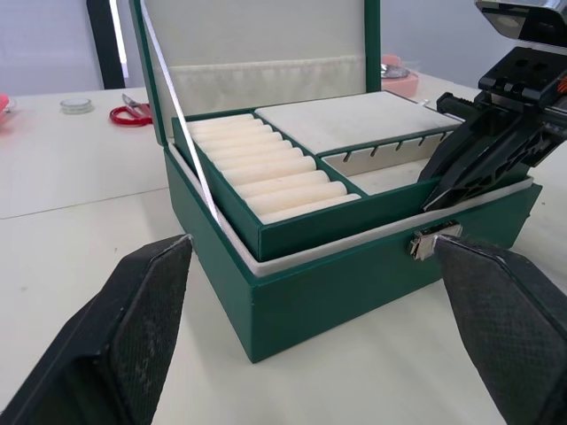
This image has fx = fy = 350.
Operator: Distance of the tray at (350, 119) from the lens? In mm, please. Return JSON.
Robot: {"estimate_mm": 270}
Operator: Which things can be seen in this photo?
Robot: An open green box with a pale lining and padded rolls, black gripper fingers, another black robotic gripper, and red-handled scissors are visible on a white table.
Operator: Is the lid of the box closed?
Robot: No, it is open.
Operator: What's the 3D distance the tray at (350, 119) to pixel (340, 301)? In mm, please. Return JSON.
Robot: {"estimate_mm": 147}
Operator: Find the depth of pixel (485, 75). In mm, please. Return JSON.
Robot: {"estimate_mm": 199}
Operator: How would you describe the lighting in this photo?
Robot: Bright and even
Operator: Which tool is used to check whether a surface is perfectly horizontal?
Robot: A spirit level
